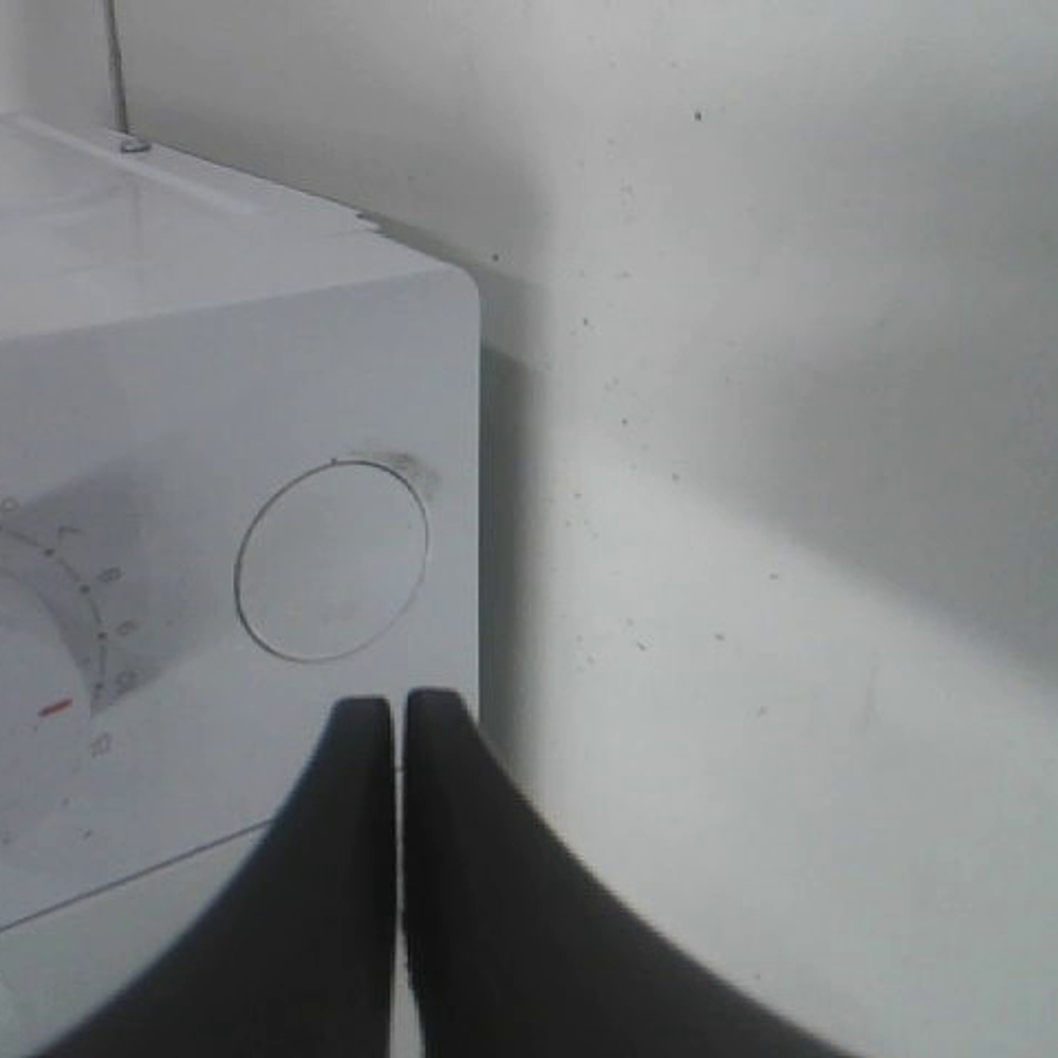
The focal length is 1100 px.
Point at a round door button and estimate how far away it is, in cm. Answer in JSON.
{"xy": [333, 563], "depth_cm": 17.5}
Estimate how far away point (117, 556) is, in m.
0.158
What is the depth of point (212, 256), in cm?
18.5
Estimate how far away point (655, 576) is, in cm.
17.2
